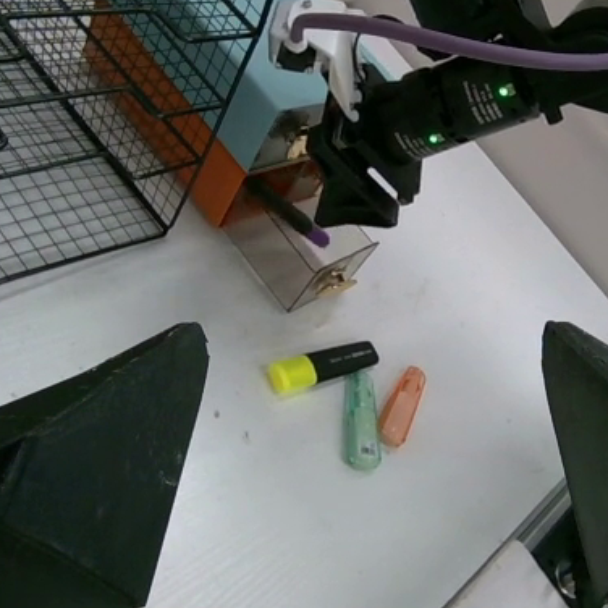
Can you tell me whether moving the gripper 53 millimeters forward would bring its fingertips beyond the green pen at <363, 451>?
Nope.
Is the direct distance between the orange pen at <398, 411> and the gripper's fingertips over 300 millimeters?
Yep.
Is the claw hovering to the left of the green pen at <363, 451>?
Nope.
